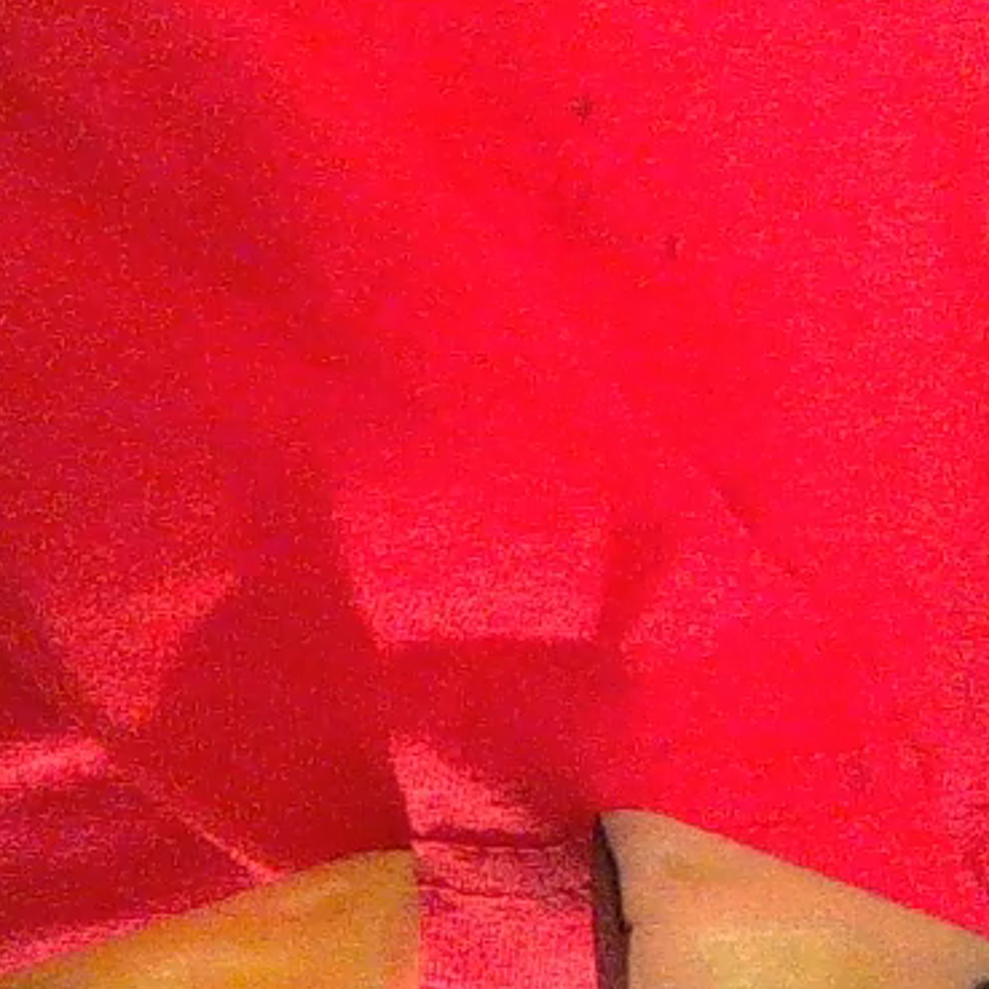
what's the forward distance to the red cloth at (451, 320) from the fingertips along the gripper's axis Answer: 0.012 metres.
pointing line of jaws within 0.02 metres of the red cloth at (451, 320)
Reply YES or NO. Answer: NO.
